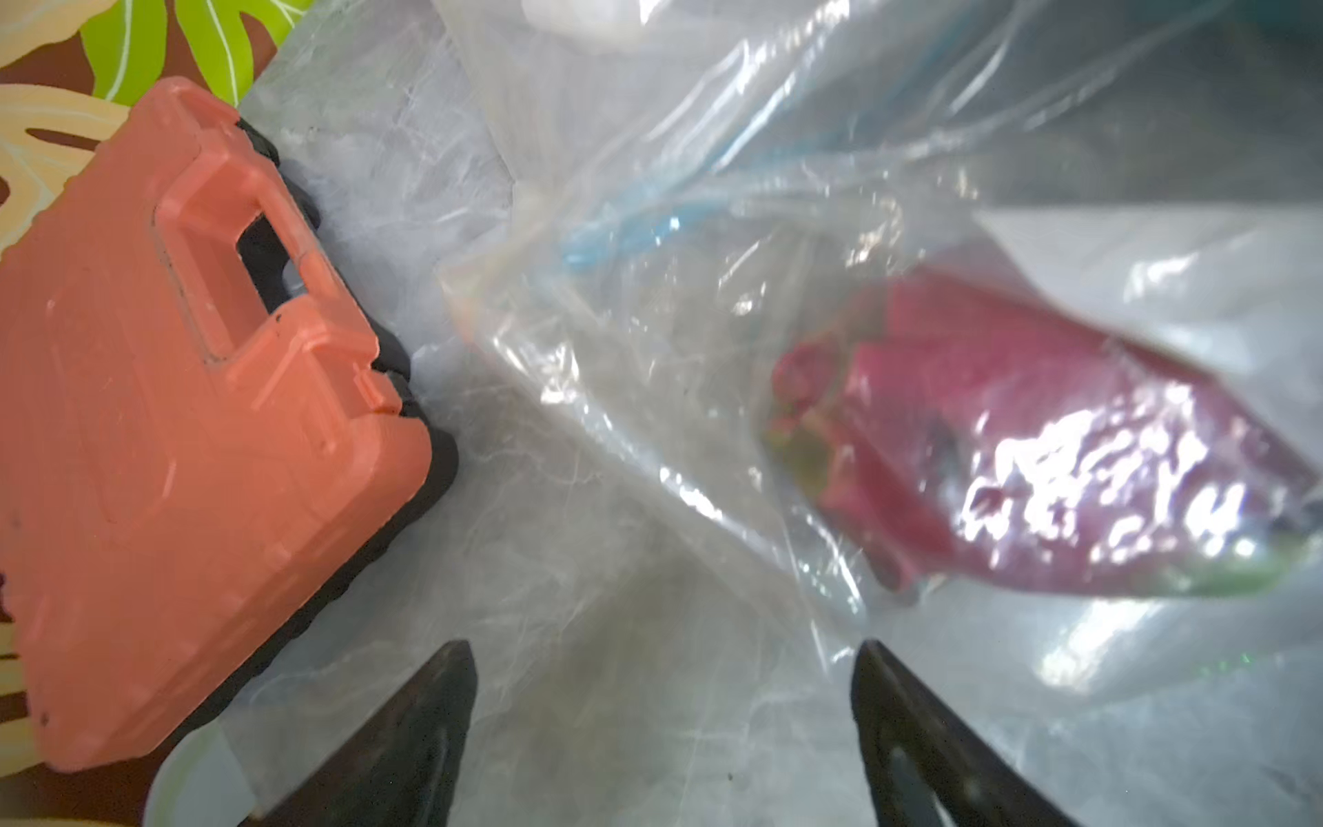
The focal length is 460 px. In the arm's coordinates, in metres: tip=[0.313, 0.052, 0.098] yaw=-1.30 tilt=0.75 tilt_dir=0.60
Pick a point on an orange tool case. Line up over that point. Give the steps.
Orange tool case: pixel (222, 452)
Spot straight below the gripper: (725, 602)
Offset right in the image ≈ -0.191 m
Offset up in the image ≈ 0.054 m
Image right, in the arm's axes = (cos(yaw), sin(yaw)) = (cos(-1.30), sin(-1.30)) = (0.267, -0.964)
Image up, in the arm's axes = (-sin(yaw), cos(yaw)) = (0.964, 0.267)
Move = offset right × image right + offset up × image up = -0.191 × (0.267, -0.964) + 0.054 × (0.964, 0.267) = (0.001, 0.199) m
New position = tip + move = (0.313, 0.052) + (0.001, 0.199) = (0.314, 0.251) m
Distance to move = √(0.001² + 0.199²) = 0.199 m
Already lined up (within 0.02 m)? 0.199 ≥ 0.02, so no
